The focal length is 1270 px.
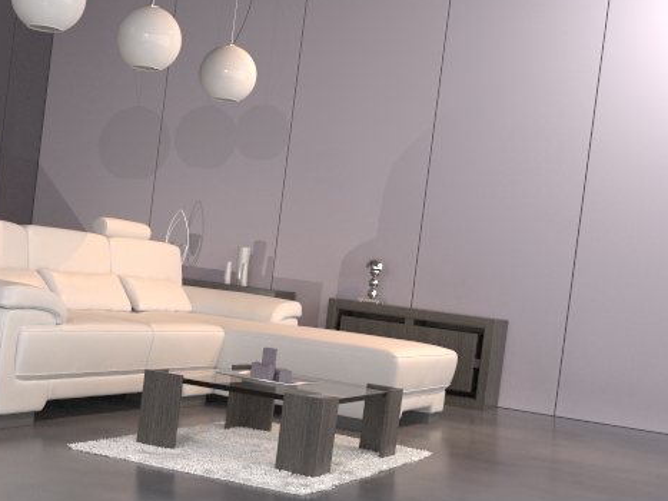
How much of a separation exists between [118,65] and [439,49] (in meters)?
2.40

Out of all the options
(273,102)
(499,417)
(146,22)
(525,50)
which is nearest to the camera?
(146,22)

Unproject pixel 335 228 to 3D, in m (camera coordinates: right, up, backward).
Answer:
(0.01, 0.15, -8.52)

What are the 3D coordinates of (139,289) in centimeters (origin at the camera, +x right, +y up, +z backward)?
(-99, -20, -636)

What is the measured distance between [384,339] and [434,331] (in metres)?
1.49

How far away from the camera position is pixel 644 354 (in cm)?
779

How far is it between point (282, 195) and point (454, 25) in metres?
1.59

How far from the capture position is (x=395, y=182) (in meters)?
8.39

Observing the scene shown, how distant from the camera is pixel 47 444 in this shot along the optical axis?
14.1ft

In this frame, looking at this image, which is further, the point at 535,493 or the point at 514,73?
the point at 514,73

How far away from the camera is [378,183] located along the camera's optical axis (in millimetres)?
8437

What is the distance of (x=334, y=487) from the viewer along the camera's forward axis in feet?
13.8

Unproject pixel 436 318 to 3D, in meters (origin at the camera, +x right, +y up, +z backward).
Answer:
(0.63, -0.42, -7.82)

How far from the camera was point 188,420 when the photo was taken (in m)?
5.46

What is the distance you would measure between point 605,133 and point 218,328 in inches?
122

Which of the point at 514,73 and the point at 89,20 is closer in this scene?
the point at 514,73

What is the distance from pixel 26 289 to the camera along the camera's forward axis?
4.51 m

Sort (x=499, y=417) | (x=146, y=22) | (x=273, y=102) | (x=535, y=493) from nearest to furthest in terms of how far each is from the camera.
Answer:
(x=535, y=493) → (x=146, y=22) → (x=499, y=417) → (x=273, y=102)

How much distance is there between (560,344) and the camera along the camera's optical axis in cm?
796

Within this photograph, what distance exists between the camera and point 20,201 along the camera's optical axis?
9209 mm

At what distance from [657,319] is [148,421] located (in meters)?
4.17

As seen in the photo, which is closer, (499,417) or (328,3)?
(499,417)

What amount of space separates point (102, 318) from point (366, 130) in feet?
11.8
